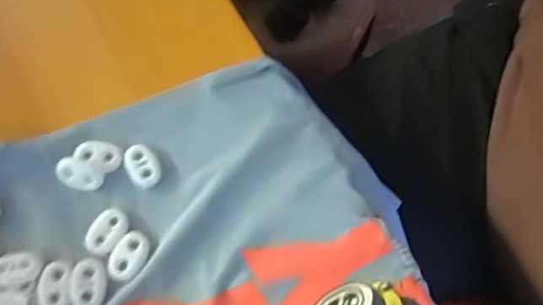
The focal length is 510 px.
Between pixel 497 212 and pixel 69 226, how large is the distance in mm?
248

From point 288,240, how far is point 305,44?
372mm

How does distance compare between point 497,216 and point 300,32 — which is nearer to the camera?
point 497,216

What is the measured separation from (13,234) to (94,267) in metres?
0.046

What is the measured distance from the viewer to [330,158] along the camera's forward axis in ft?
0.844

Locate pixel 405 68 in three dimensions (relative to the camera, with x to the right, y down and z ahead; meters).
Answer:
(0.088, -0.055, 0.338)

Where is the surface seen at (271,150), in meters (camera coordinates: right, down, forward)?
(0.000, -0.001, 0.257)

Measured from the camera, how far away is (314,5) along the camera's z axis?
22.05 inches

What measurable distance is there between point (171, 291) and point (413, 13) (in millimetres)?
861

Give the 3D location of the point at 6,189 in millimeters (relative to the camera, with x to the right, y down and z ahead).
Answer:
(-125, 18, 238)

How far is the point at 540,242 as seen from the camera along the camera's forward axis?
293 mm

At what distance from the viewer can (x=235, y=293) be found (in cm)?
23.0

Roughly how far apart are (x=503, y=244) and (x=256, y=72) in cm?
19.7

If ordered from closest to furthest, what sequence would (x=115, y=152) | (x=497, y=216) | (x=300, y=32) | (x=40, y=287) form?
(x=40, y=287), (x=115, y=152), (x=497, y=216), (x=300, y=32)

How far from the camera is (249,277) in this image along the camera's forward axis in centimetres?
23.3

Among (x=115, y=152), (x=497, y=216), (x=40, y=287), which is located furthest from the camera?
(x=497, y=216)

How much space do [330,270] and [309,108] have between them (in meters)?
0.085

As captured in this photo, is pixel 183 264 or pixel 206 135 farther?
pixel 206 135

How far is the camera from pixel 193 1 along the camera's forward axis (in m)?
0.609

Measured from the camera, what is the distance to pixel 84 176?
239 millimetres

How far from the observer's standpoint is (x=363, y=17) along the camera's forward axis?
2.015ft

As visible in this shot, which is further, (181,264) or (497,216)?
(497,216)

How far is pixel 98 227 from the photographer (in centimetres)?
23.5
